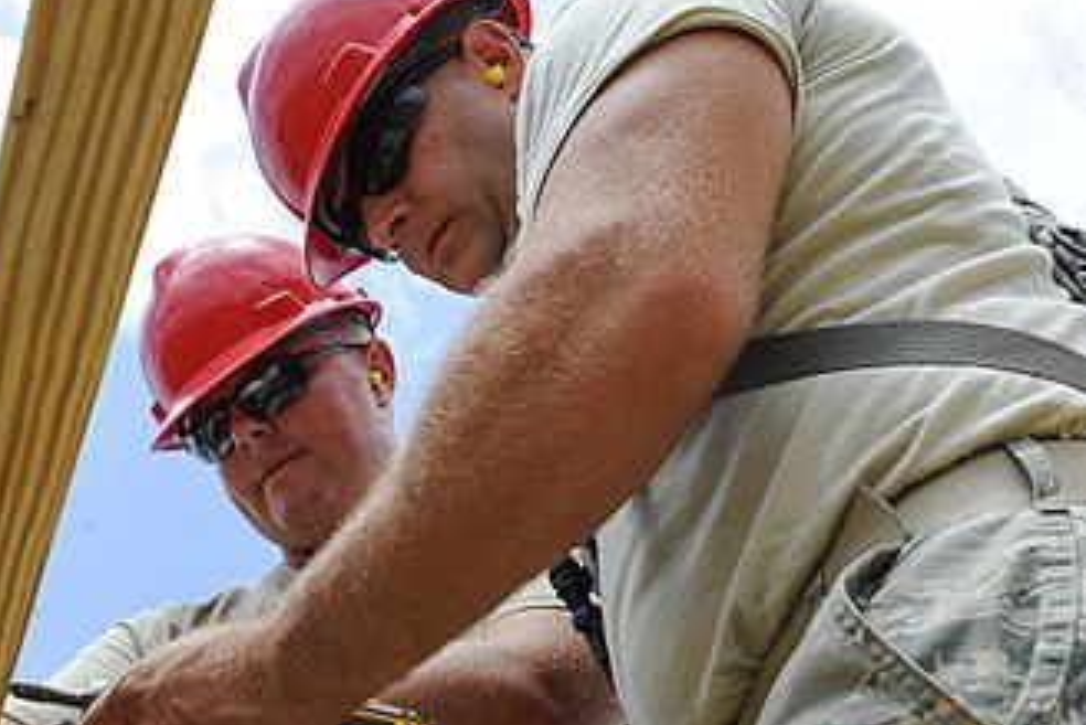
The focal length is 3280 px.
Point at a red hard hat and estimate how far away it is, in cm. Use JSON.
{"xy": [345, 74], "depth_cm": 198.9}
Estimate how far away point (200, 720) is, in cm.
157.4
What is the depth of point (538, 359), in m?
1.423
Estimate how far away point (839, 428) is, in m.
1.415
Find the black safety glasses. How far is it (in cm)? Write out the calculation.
Pixel: (379, 150)
Edge pixels: (336, 240), (455, 38)
Apparent size = sqrt((455 - 336)**2 + (240 - 38)**2) = 234 px
Actual size ~ 13.7 cm
Depth = focal length * actual size / apparent size = 3280 * 13.7 / 234 = 192.0 cm
